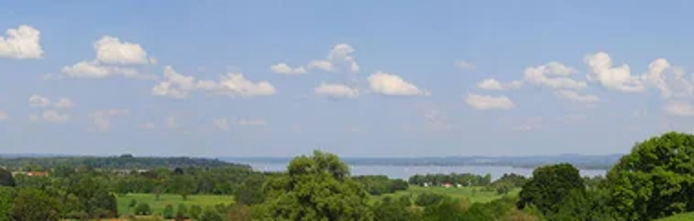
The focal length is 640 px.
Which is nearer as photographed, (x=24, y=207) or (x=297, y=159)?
(x=297, y=159)

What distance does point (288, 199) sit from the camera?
58488 millimetres

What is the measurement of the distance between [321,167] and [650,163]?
36764mm

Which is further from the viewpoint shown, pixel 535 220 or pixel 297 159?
pixel 535 220

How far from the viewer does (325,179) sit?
2334 inches

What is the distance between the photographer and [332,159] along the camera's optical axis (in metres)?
61.0

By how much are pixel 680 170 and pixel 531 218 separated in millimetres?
16032

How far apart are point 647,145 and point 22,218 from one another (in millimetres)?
73140

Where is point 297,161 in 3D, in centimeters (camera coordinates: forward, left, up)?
(6038, 474, -485)

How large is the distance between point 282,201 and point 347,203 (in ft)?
19.4

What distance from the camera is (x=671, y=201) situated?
234 feet

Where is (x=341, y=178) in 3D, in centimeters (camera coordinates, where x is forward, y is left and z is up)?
(6222, 61, -657)

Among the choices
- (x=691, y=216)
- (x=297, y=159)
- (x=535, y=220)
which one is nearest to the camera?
(x=691, y=216)

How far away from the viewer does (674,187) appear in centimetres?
6946

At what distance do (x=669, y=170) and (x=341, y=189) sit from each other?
3654cm

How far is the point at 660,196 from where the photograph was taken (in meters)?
70.8

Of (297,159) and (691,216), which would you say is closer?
(691,216)

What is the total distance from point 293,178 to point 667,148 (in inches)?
1586

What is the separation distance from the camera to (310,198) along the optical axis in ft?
193

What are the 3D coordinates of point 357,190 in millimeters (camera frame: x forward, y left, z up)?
(62338, -991, -7822)

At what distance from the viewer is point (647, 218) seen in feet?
238

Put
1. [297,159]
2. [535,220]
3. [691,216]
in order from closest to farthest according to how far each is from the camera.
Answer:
1. [691,216]
2. [297,159]
3. [535,220]

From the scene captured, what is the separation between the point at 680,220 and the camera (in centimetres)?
4581
